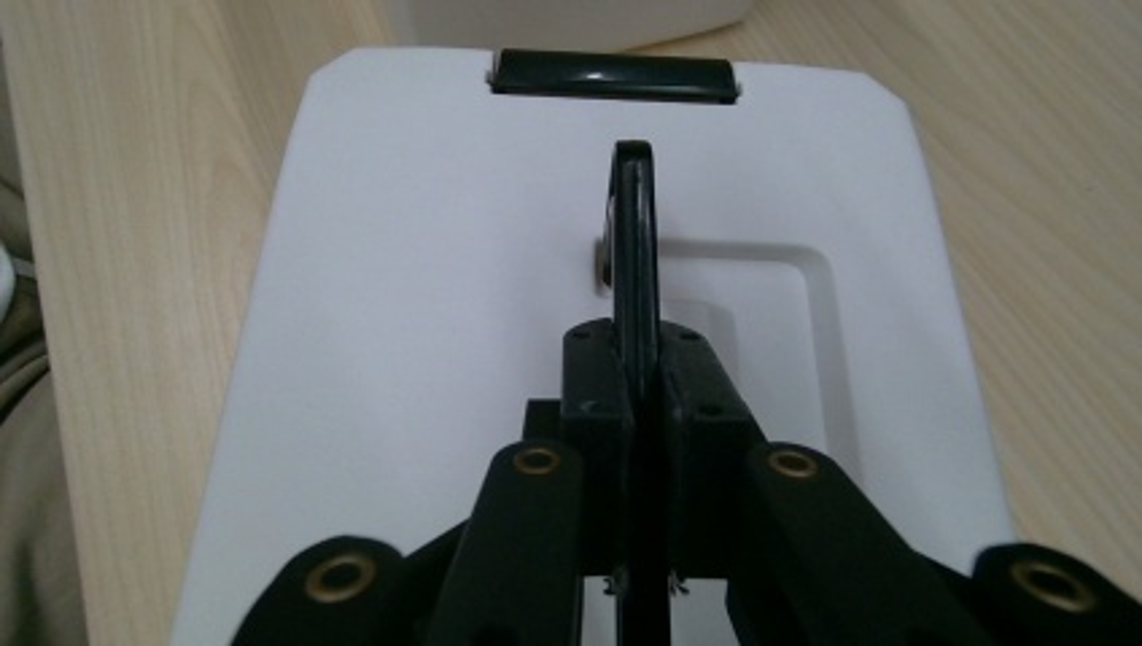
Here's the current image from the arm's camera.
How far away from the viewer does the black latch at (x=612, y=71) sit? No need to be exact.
16 centimetres
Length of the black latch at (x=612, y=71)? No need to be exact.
7 centimetres
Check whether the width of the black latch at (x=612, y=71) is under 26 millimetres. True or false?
True
